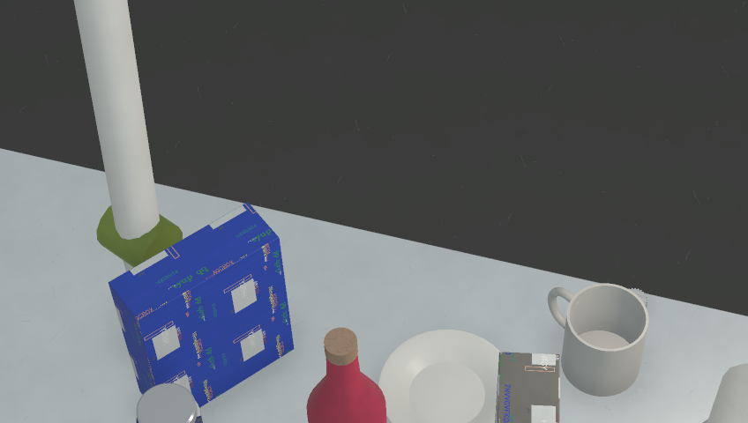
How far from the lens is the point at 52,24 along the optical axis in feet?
10.228

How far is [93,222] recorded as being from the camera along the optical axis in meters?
1.866

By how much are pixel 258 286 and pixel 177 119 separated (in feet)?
4.538

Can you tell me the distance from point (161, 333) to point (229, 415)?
17.7 centimetres

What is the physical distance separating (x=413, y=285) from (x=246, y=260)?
0.287 m

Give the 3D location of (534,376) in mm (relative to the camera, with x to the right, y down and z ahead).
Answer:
(144, 149, 1399)

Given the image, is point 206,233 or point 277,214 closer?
point 206,233

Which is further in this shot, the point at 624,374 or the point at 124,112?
the point at 624,374

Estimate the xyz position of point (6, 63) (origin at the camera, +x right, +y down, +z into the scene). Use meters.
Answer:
(-0.721, -0.292, 3.056)

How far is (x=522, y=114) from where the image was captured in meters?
2.934

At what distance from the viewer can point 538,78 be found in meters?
2.987

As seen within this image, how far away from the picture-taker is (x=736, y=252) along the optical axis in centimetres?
272.4

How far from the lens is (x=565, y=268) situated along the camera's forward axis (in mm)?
2715

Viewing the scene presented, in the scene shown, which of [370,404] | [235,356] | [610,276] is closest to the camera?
[370,404]

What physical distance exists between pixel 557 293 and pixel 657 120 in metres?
1.292

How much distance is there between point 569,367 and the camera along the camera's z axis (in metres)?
1.693

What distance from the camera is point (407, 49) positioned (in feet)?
9.989
